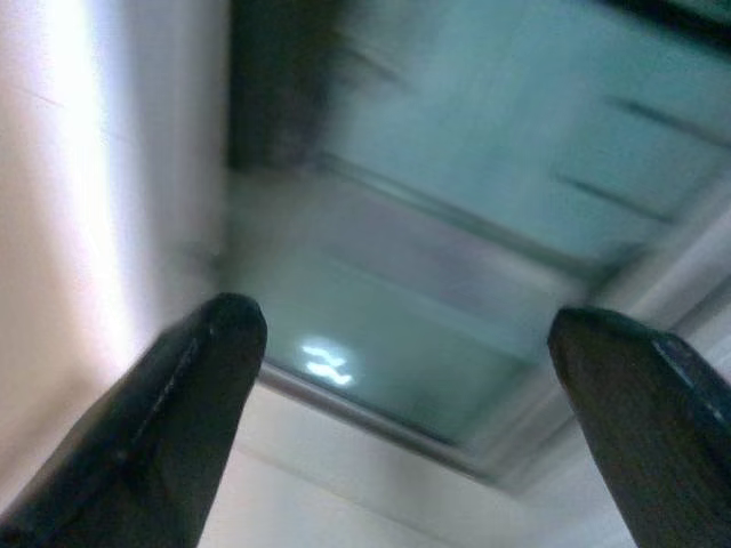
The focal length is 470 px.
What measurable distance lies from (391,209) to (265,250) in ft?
0.790

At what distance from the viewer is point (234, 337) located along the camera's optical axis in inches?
3.32

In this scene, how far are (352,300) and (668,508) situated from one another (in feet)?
2.685

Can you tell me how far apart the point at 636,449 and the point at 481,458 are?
941 mm

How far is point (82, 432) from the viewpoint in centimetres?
6.1

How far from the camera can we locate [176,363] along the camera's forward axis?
0.226 ft

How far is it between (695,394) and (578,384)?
1.18 inches

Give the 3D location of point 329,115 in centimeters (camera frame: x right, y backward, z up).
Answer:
(-6.3, -74.1, 25.1)

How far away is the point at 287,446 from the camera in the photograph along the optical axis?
2.803 ft

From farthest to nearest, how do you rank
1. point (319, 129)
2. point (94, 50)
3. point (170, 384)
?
1. point (319, 129)
2. point (94, 50)
3. point (170, 384)

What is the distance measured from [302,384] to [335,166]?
434 mm

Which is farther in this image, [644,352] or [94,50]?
[94,50]

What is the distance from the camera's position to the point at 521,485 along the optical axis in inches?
35.80

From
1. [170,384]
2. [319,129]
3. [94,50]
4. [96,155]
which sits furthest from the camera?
[319,129]

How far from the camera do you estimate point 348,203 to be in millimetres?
816

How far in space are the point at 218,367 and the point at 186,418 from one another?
0.012 m

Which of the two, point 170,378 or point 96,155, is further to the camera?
point 96,155

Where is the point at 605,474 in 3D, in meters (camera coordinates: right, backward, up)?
(0.041, -0.081, -0.035)

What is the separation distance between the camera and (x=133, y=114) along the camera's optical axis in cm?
41.7

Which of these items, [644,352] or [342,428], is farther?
[342,428]

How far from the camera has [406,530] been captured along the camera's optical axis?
2.708 ft

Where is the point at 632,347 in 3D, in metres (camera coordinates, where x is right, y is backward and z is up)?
(0.043, -0.076, -0.012)

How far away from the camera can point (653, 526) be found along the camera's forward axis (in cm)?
6.8
